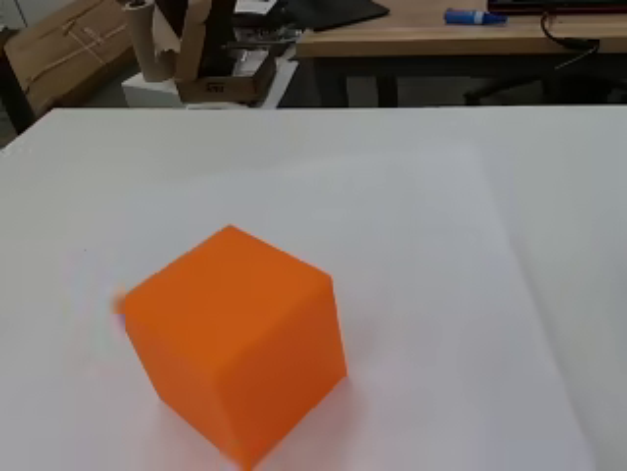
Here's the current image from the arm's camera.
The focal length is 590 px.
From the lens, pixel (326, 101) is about 121.2 cm away.
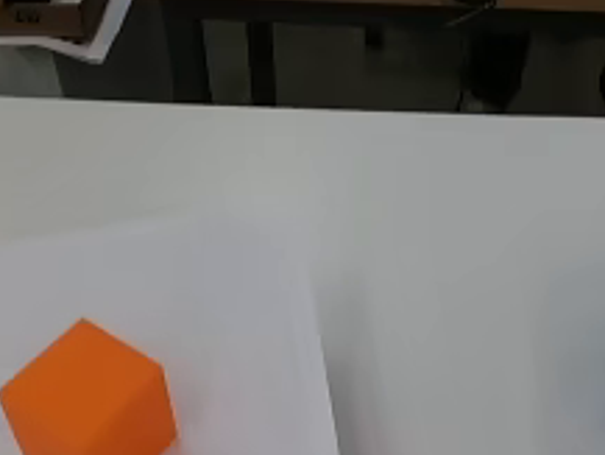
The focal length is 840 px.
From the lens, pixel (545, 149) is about 71.9 cm away.
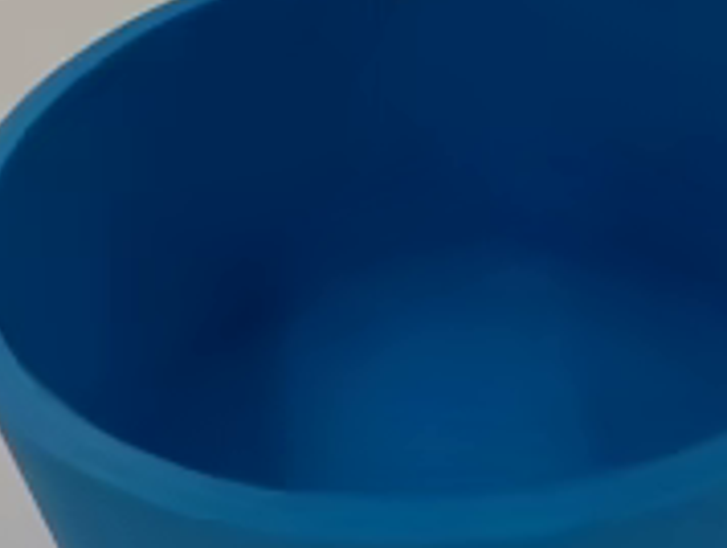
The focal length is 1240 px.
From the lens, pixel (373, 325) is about 30.8 cm away.
